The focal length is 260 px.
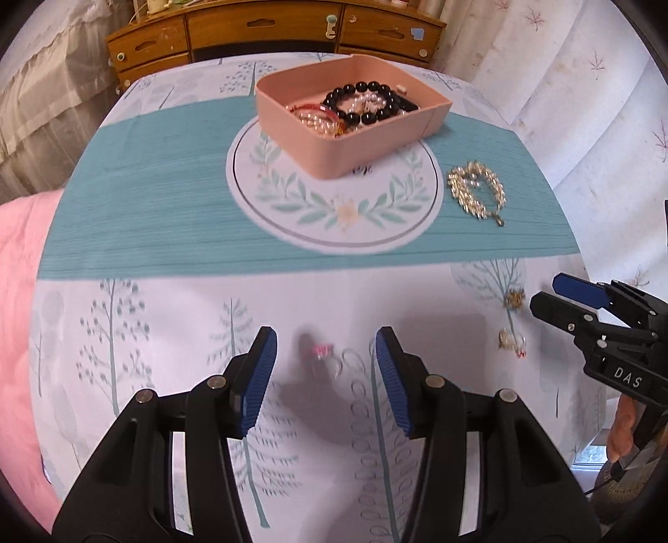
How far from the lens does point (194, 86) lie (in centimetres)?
26.2

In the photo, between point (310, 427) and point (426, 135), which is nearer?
point (310, 427)

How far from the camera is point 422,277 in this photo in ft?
0.590

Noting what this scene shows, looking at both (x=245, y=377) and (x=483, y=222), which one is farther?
(x=483, y=222)

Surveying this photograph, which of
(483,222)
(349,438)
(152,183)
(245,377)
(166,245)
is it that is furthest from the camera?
(483,222)

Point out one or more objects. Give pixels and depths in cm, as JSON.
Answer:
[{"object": "tablecloth", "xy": [167, 301], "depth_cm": 15.1}]

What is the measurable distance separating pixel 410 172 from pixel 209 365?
0.748 feet

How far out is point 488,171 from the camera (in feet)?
0.734

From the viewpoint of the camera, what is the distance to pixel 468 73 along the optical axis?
52.8 cm

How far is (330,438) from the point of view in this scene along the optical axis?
0.130 metres

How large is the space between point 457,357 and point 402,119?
0.197 m

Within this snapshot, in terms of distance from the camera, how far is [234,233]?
178mm

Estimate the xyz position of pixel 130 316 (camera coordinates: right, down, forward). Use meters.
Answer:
(-0.142, 0.039, 0.142)

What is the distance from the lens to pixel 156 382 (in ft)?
0.420

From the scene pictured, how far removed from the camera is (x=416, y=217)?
20.2 cm

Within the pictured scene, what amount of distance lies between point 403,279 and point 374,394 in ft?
0.271

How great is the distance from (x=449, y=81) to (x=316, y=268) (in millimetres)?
455

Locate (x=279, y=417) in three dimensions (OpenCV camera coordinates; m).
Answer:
(-0.029, 0.093, 0.132)
